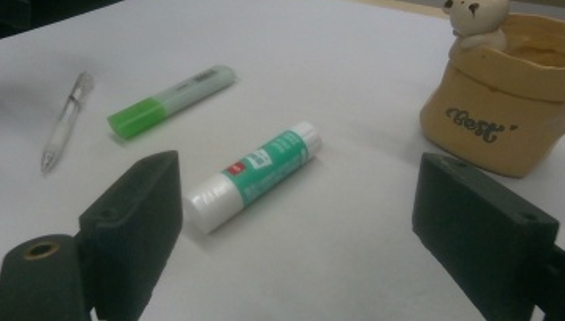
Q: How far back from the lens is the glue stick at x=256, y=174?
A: 8.0 in
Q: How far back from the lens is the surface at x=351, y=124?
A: 10.7 in
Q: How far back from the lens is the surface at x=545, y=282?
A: 2.6 in
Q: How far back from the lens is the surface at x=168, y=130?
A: 10.8 in
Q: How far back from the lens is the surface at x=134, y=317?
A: 2.8 in
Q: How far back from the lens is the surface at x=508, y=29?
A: 8.9 in
